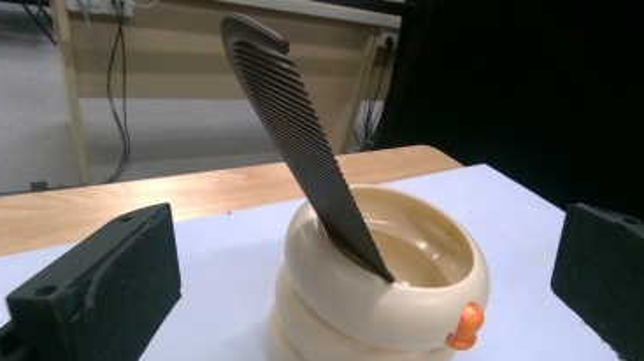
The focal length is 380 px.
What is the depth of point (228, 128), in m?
2.072
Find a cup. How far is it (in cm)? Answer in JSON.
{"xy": [367, 333], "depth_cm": 16.0}
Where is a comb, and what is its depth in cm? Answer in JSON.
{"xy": [255, 48], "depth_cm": 9.4}
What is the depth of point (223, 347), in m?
0.226
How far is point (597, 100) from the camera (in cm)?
98.4
